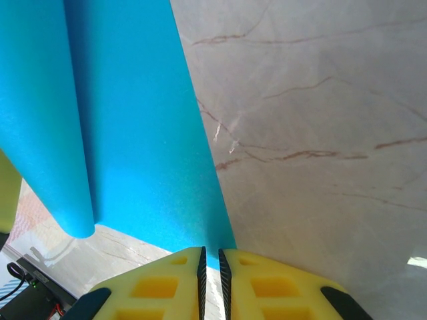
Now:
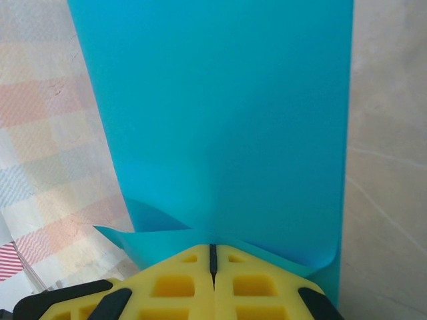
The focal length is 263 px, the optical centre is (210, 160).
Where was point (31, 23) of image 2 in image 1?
out of view
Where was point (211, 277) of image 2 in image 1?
on the gripper
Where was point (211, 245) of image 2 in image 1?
on the gripper
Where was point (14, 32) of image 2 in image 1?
out of view
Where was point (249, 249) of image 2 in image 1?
moved
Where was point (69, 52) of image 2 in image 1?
out of view
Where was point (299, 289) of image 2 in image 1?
on the gripper
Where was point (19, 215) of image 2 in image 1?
out of view
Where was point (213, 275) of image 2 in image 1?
on the gripper
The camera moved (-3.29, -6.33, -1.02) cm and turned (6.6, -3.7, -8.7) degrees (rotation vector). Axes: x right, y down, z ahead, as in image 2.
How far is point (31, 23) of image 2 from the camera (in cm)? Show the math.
Same point in image 1: out of view, so can't triangulate
Depth ≈ 13.2 cm
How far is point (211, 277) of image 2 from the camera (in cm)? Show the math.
Same point in image 1: it moves with the camera, so can't triangulate
Depth ≈ 6.9 cm
